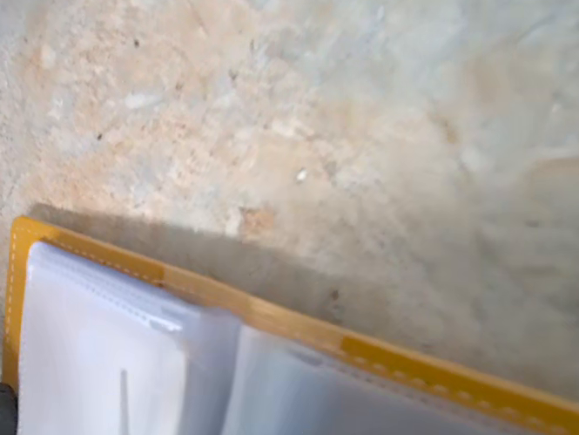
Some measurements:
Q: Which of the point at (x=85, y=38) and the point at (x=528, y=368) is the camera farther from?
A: The point at (x=85, y=38)
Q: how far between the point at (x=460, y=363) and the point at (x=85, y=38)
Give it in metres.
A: 0.112 m
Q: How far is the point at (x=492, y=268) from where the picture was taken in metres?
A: 0.108 m
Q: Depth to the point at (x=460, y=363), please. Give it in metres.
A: 0.108 m
